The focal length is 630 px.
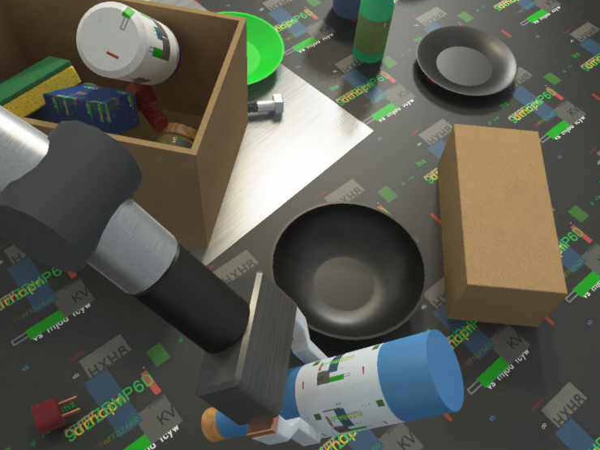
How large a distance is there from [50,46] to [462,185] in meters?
0.527

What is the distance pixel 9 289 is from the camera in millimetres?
681

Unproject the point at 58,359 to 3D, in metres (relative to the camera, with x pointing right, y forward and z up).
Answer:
(-0.248, 0.643, -0.138)

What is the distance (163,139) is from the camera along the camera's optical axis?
706 mm

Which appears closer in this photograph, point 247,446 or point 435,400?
point 435,400

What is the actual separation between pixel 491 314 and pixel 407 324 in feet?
0.296

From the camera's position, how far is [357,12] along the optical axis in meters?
0.949

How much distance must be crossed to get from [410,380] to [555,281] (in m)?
0.266

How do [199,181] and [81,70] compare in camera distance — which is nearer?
[199,181]

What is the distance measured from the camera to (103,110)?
64.0cm

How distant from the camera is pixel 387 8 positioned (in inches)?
32.98

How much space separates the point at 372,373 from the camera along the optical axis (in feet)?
1.513

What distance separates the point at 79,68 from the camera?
2.620ft

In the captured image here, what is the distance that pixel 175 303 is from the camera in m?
0.405

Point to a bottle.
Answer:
(374, 22)

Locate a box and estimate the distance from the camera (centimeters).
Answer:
[498, 228], 66.6 centimeters

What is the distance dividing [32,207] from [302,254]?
411 mm

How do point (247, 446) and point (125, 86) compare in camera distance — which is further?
point (125, 86)

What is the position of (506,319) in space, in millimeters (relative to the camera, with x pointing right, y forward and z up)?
(224, 684, -102)

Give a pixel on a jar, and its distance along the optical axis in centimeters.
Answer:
[127, 45], 59.3 centimeters

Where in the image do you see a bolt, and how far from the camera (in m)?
[267, 105], 0.827 m
